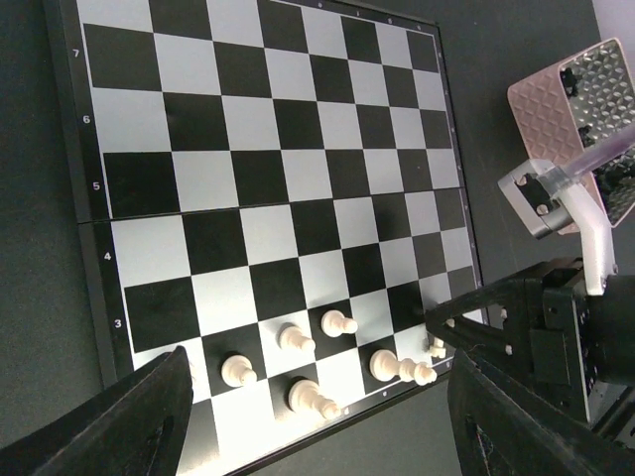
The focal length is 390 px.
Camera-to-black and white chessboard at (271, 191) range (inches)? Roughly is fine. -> 9 in
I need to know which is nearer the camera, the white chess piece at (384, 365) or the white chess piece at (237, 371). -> the white chess piece at (237, 371)
